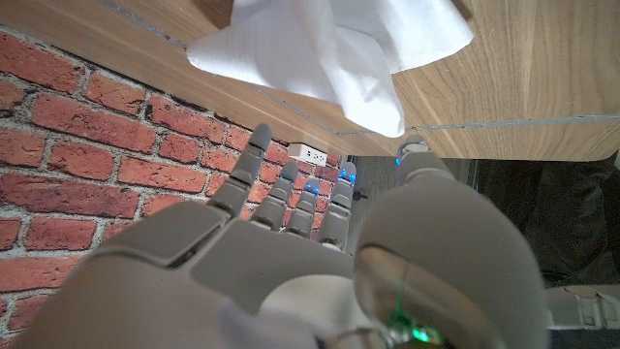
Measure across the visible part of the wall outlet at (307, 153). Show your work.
Physical size ≈ 14.5 cm
Edge pixels: (288, 148), (325, 158)
Size in the image = √((325 - 288)² + (158 - 148)²) = 38 px
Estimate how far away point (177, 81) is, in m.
0.435
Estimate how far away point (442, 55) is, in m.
0.193
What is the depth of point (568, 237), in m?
0.902
